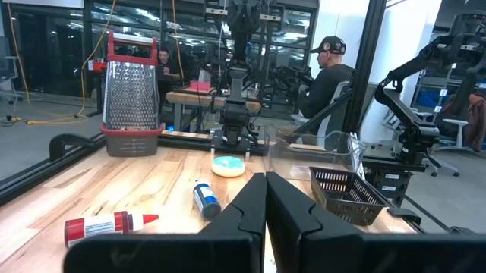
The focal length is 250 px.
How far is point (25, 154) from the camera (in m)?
2.55
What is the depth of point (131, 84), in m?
0.61
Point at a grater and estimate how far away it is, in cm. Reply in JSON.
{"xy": [131, 98], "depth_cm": 62.1}
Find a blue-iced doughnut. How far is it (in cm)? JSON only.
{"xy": [228, 164], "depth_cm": 61.0}
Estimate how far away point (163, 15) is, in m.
4.42
